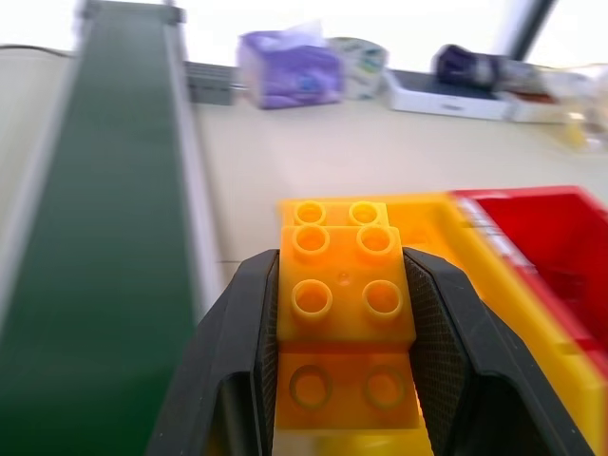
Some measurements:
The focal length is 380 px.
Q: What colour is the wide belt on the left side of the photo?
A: Dark green
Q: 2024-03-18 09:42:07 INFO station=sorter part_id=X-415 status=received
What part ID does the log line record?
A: The part ID recorded is X-415.
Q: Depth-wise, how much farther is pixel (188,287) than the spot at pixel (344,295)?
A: ~8.1cm.
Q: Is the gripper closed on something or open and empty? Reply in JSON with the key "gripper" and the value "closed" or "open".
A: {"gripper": "closed"}
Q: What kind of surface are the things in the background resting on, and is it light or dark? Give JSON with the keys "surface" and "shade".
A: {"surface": "tabletop", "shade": "light"}
